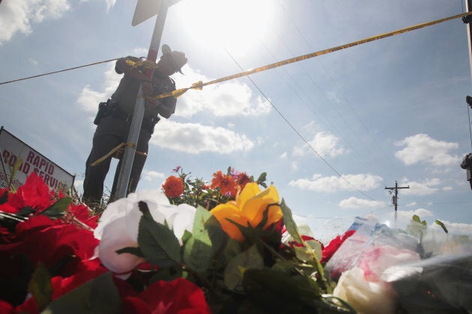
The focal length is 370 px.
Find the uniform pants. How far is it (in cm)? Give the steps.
Pixel: (102, 148)
Edge pixels: (91, 205), (127, 122)
Apparent size = √((127 - 91)² + (205 - 122)²) = 90 px
Real size ≈ 81.7 cm
Depth = focal length · real size / apparent size = 370 · 81.7 / 90 = 335.9 cm
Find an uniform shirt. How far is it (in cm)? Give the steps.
Pixel: (132, 94)
Edge pixels: (115, 91), (176, 101)
Apparent size = √((176 - 115)² + (101 - 91)²) = 62 px
Real size ≈ 61.1 cm
Depth = focal length · real size / apparent size = 370 · 61.1 / 62 = 364.6 cm
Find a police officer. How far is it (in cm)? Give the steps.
Pixel: (123, 117)
Edge pixels: (87, 203), (168, 46)
Apparent size = √((168 - 87)² + (203 - 46)²) = 177 px
Real size ≈ 170.0 cm
Depth = focal length · real size / apparent size = 370 · 170.0 / 177 = 355.4 cm
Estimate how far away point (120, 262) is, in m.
0.941
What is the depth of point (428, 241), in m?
0.977
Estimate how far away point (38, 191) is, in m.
1.160
